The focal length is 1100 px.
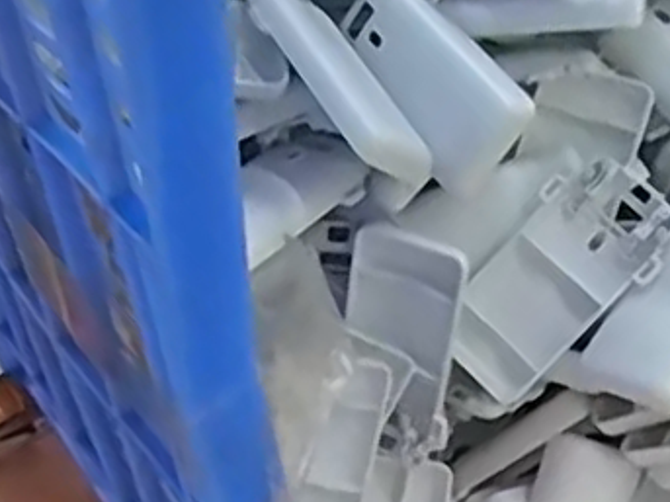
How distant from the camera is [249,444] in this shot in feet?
0.829

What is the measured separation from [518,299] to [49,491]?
0.316 m

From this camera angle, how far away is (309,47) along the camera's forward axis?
40.0 cm

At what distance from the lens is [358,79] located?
399mm

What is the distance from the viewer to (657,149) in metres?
0.454

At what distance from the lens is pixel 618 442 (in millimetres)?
446

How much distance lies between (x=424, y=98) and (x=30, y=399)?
38.1 centimetres

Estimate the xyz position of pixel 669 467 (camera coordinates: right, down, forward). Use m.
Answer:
(0.134, 0.087, 0.436)

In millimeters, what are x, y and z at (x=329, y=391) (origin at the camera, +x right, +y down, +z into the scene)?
(-2, 52, 403)

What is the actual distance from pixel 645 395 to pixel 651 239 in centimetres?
5.8

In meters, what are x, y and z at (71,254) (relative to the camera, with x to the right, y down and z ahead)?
(-0.095, 0.002, 0.393)

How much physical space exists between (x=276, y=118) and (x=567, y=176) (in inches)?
4.43

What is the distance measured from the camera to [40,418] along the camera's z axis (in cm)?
66.4

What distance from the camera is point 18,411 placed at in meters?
0.674

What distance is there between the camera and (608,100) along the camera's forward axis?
0.452 meters

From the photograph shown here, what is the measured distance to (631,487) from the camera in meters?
0.454

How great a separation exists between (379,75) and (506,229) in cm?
7.7

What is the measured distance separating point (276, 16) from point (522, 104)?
9.4 centimetres
